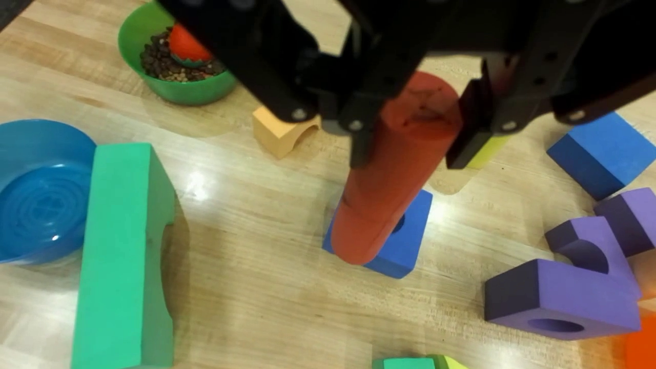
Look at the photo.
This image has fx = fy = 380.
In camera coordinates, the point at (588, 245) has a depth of 41 cm.
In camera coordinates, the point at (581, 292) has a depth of 33 cm.
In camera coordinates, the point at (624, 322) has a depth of 33 cm.
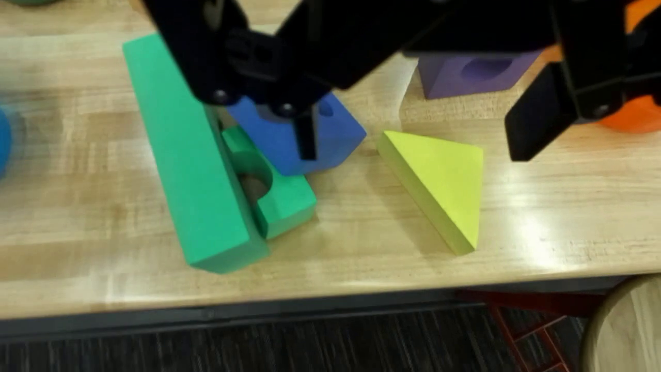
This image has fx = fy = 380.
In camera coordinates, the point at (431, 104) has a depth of 36 cm.
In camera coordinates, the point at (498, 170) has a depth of 34 cm.
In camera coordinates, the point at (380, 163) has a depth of 34 cm.
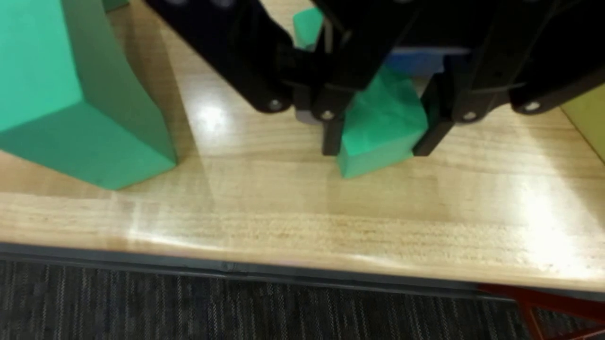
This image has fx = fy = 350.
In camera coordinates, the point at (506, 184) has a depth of 19 cm.
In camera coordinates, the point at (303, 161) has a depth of 20 cm.
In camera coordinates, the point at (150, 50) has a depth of 22 cm.
